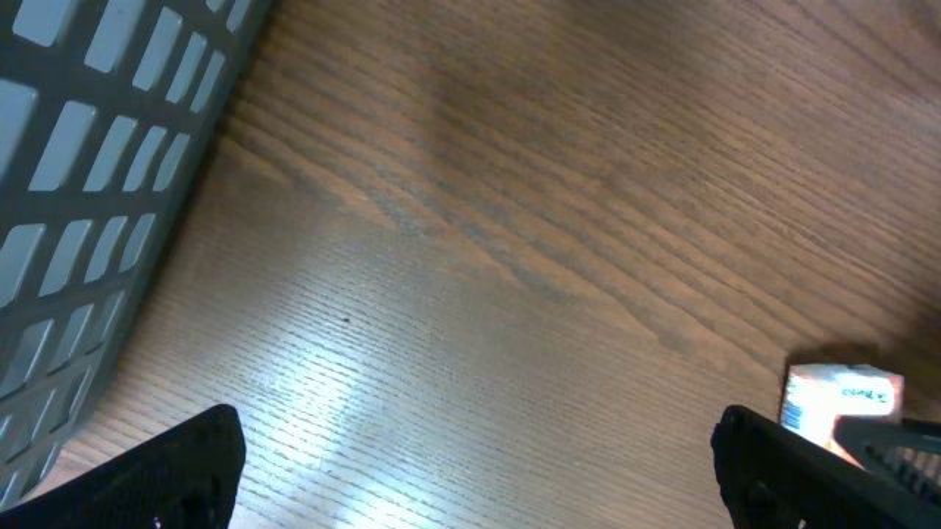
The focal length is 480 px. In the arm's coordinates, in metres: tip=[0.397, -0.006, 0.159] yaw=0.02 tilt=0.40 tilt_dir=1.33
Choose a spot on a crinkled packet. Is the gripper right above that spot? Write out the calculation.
Crinkled packet: pixel (831, 390)
Where the gripper would land: (439, 306)
Offset right in the image ≈ 0.218 m
Offset up in the image ≈ -0.046 m
Image right, in the arm's axes = (cos(yaw), sin(yaw)) = (cos(0.02), sin(0.02)) = (1.000, 0.020)
Image up, in the arm's axes = (-sin(yaw), cos(yaw)) = (-0.020, 1.000)
Move = offset right × image right + offset up × image up = 0.218 × (1.000, 0.020) + (-0.046) × (-0.020, 1.000) = (0.219, -0.042) m
Target = tip + move = (0.397, -0.006) + (0.219, -0.042) = (0.616, -0.048) m
Length of the move = √(0.219² + (-0.042)²) = 0.223 m
Lined up (within 0.02 m)? 0.223 ≥ 0.02, so no
